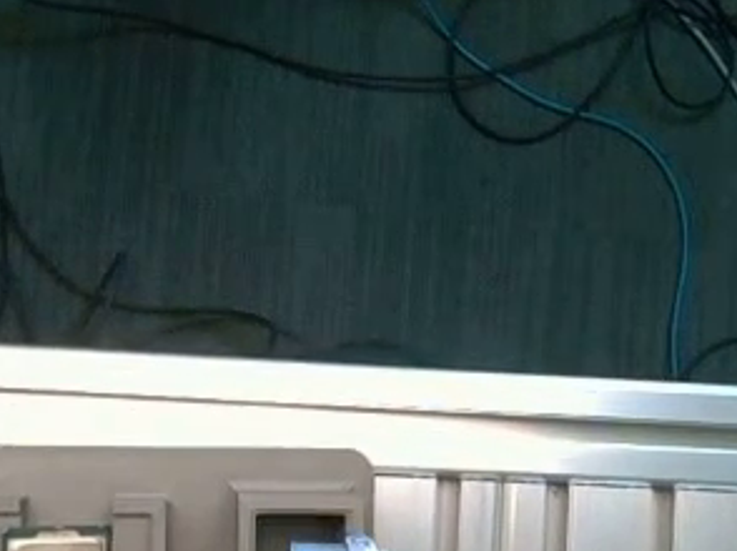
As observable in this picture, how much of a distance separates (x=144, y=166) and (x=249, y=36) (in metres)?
0.206

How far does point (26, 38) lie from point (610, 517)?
3.428 ft

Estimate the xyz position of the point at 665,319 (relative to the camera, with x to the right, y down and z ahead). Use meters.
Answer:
(0.370, 0.057, 1.261)

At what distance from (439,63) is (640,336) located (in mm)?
421

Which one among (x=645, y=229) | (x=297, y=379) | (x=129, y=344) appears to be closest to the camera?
(x=297, y=379)

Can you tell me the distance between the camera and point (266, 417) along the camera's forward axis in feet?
1.135

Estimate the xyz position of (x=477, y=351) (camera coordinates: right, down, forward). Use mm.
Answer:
(132, 95, 1221)

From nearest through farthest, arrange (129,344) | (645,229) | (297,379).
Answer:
(297,379) → (129,344) → (645,229)

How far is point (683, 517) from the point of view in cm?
36.2

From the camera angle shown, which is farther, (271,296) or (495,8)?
(495,8)

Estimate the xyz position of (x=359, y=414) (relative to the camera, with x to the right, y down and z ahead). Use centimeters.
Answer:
(-0.3, 5.0, 35.3)

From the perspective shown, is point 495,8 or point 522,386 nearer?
point 522,386

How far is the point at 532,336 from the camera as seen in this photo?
4.049 feet

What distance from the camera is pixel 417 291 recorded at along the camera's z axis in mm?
1222

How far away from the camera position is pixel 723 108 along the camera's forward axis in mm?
1308

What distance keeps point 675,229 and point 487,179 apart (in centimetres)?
24.8

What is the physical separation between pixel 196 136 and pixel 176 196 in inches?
3.04

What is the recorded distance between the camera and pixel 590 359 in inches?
48.85

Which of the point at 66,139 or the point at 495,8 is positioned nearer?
the point at 66,139

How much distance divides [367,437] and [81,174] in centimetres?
91.9

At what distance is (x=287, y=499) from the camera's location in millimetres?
304

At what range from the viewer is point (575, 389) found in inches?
14.29

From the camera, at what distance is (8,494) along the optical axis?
318mm
